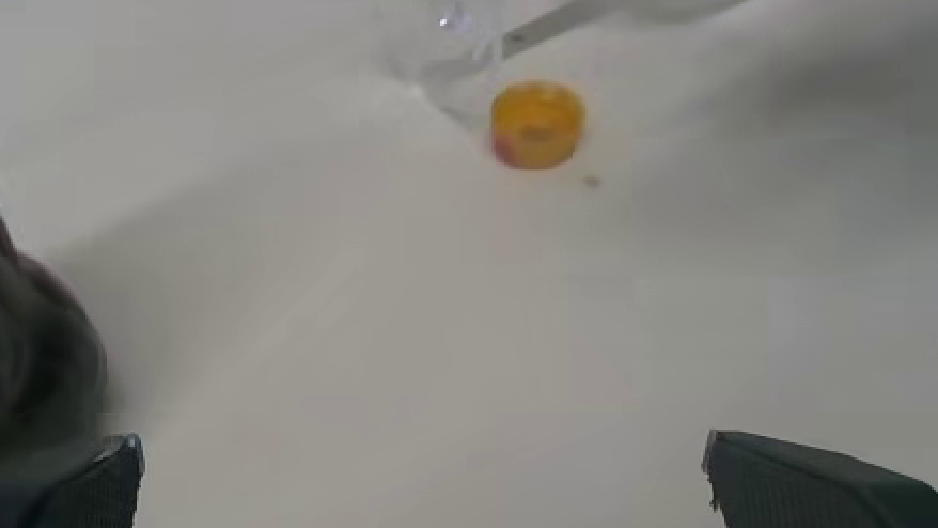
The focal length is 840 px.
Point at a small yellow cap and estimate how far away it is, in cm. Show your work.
Location: (537, 116)
Edges: (492, 125), (584, 125)
Span in the image = 584 - 492 = 92 px
Real span ≈ 2.8 cm
Depth = focal length × real span / span in the image = 840 × 2.8 / 92 = 25.6 cm
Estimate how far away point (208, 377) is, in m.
0.21
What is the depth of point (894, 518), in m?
0.07
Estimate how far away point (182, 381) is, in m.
0.21
